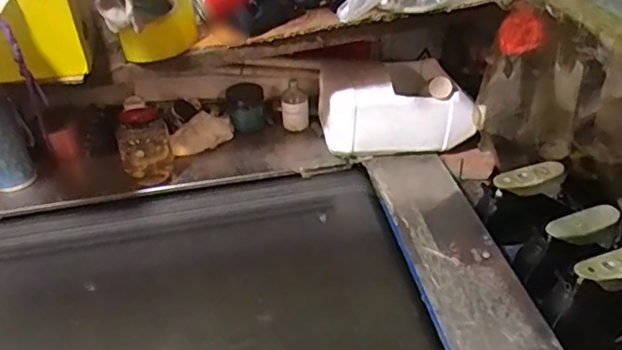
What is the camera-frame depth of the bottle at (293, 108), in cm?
108.2
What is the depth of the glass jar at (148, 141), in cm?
95.3
